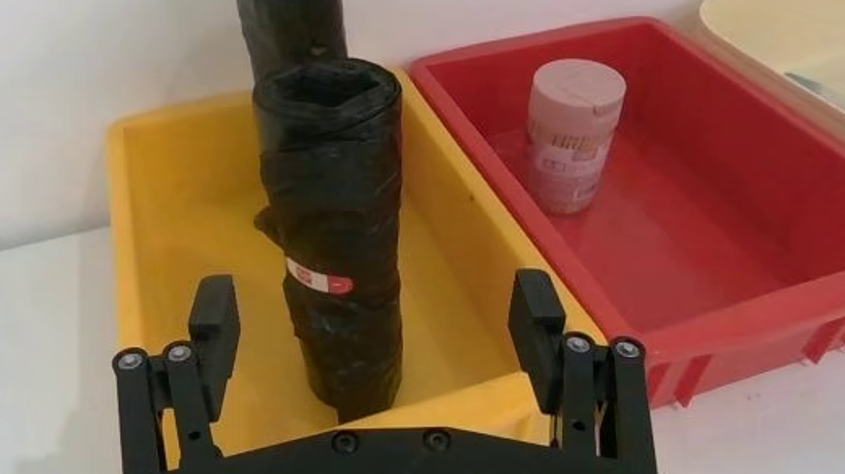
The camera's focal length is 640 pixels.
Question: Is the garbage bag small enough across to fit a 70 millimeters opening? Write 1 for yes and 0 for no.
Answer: 1

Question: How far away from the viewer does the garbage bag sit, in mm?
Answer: 219

